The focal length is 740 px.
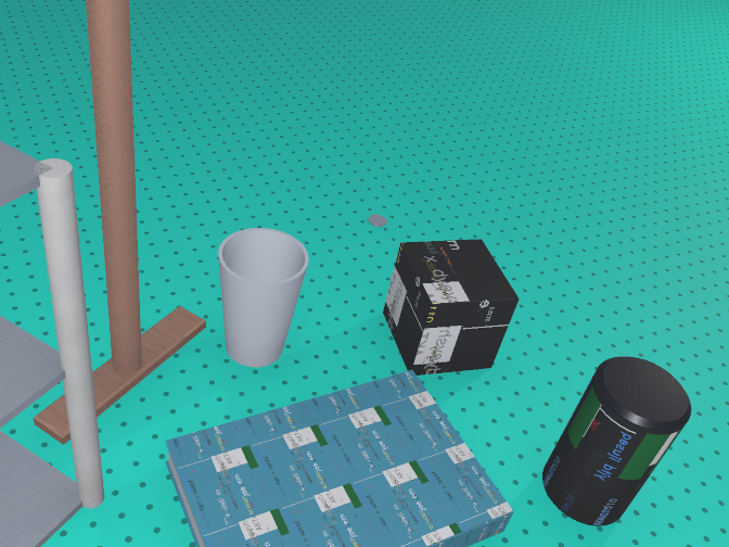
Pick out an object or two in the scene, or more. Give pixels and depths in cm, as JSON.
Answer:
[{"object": "can", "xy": [615, 440], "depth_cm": 50.0}, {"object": "cup", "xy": [257, 302], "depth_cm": 56.6}, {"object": "box", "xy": [448, 306], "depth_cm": 60.0}]

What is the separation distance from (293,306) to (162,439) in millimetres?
143

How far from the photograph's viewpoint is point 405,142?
968mm

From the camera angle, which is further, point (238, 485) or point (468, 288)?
point (468, 288)

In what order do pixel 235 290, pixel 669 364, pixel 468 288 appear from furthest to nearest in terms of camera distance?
pixel 669 364 > pixel 468 288 > pixel 235 290

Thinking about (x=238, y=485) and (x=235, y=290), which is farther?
(x=235, y=290)

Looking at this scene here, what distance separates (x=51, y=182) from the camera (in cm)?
33.4

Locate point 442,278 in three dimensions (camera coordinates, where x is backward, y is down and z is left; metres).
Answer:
(-0.620, 0.004, -0.065)

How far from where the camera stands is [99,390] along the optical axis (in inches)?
22.18

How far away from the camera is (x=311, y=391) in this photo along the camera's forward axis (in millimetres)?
615

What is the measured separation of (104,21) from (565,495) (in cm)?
44.7

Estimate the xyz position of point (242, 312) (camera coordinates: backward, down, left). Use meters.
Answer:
(-0.577, 0.030, 0.096)

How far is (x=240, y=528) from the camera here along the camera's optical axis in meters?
0.48

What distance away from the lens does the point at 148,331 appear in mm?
619

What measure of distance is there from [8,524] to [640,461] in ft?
1.39

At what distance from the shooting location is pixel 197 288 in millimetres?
688

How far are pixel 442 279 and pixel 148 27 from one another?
735 millimetres

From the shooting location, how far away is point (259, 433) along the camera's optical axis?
541mm
